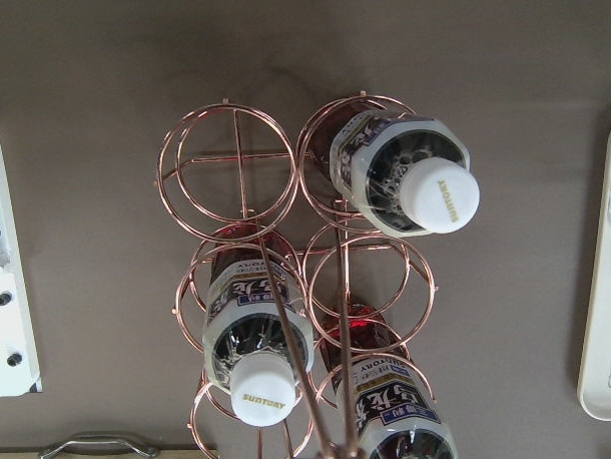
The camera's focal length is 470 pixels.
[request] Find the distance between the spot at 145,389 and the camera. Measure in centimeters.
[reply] Somewhere near 45.2 cm.
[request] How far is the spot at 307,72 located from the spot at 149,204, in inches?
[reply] Estimated: 6.9 in.
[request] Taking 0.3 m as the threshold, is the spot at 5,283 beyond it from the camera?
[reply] yes
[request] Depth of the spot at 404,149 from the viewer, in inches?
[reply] That's 8.7 in.
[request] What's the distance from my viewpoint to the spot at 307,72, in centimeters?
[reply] It's 38.6 cm away.
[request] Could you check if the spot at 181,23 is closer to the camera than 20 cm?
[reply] no
